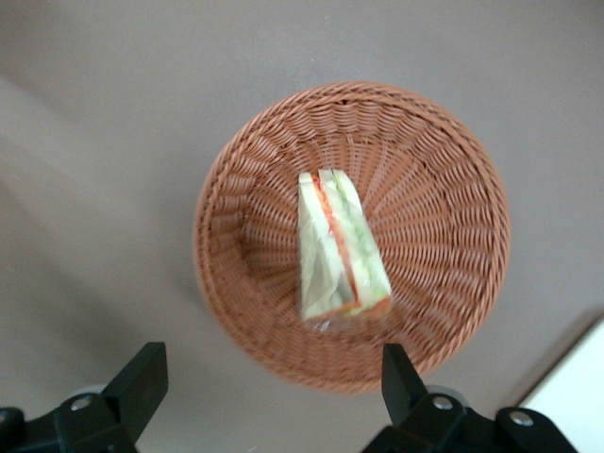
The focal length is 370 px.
Q1. Would the right arm have the shorter reach to the basket at (444,169), if arms stood at the photo's left and right edges?
A1. Yes

Q2. Swinging the camera right or left would put the basket at (444,169) farther from the centre of view. Which is it?
A2. Left

